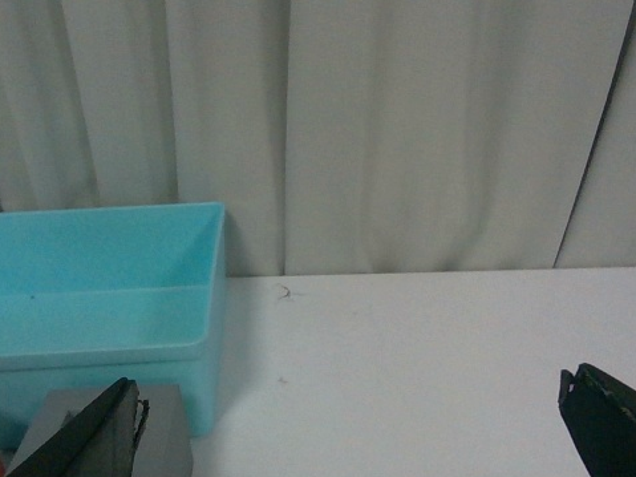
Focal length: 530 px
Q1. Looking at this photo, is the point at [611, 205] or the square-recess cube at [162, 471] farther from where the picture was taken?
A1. the point at [611, 205]

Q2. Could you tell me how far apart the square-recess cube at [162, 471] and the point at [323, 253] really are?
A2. 35.6 cm

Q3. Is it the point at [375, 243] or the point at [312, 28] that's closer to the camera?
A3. the point at [312, 28]

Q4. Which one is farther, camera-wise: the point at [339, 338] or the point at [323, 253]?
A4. the point at [323, 253]

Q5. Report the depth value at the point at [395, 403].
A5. 45.5 cm

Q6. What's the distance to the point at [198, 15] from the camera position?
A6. 46.5 cm

